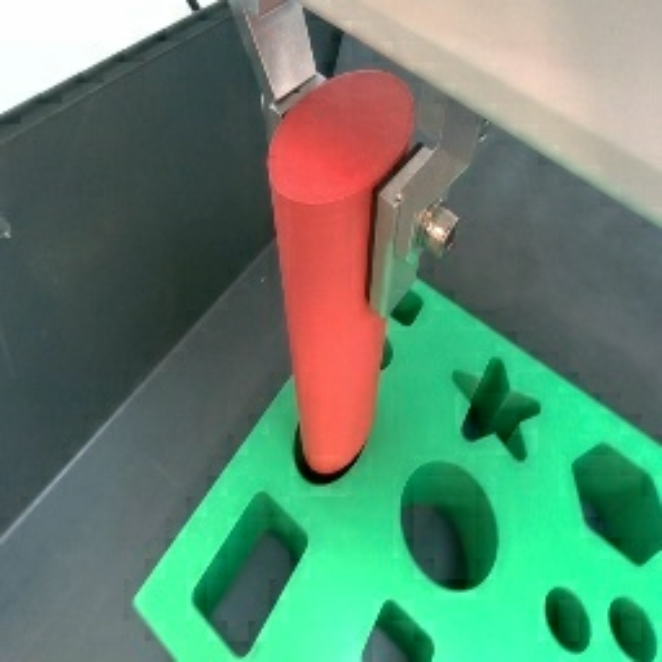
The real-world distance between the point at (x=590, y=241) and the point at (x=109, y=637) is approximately 37.9cm.
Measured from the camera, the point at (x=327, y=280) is 12.2cm away.
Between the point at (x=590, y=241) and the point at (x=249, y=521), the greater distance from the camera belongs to the point at (x=590, y=241).
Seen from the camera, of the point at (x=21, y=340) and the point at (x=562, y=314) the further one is the point at (x=562, y=314).
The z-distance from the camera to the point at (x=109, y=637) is 22.6cm.
